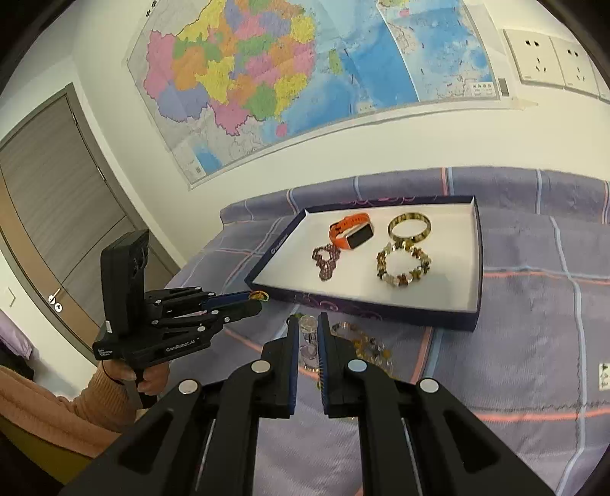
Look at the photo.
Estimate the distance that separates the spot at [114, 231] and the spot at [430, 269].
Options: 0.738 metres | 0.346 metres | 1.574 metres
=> 1.574 metres
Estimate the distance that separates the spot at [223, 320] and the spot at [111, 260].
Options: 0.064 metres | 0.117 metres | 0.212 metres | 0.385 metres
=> 0.117 metres
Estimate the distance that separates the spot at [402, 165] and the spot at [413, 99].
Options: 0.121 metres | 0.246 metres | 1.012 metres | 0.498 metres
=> 0.121 metres
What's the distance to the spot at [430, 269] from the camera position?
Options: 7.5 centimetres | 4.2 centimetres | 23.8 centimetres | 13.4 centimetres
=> 23.8 centimetres
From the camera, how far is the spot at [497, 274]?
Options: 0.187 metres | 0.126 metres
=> 0.187 metres
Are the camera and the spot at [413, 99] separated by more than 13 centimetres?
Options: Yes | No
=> Yes
